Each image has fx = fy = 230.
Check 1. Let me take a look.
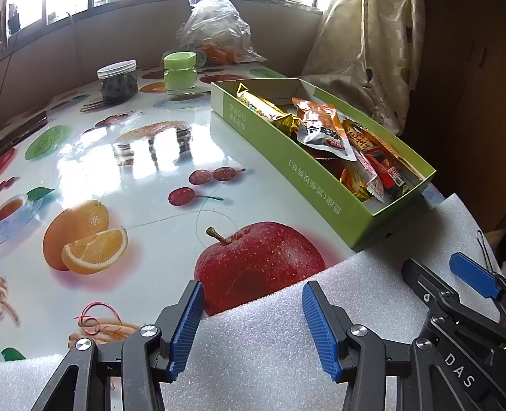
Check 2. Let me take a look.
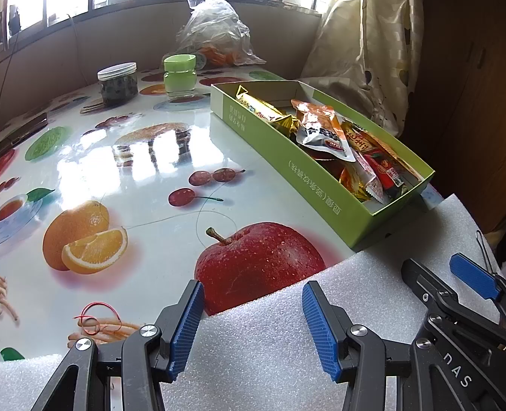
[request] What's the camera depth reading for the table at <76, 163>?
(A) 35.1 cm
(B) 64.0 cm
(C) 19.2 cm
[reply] C
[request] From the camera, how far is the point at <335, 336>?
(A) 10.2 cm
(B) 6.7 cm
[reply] B
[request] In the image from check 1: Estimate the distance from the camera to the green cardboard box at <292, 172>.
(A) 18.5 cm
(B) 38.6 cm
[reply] A
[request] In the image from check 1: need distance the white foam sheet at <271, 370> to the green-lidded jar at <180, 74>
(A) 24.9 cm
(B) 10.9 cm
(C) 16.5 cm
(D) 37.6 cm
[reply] D
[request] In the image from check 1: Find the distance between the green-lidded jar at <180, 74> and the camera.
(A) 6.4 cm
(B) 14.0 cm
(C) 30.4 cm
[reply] C
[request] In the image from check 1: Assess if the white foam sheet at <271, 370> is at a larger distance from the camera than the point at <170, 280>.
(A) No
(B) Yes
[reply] A
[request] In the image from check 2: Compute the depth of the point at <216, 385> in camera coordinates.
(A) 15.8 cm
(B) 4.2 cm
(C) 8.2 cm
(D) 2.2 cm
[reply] C
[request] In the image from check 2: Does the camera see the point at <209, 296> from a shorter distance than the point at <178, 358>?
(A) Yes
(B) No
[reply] B
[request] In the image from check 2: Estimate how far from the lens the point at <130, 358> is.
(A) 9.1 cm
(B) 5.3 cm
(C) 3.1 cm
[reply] B
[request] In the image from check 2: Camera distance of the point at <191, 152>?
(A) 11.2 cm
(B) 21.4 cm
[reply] B
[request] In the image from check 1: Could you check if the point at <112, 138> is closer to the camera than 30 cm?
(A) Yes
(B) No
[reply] A
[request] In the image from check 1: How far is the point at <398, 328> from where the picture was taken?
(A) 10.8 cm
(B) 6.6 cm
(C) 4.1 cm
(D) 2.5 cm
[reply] A
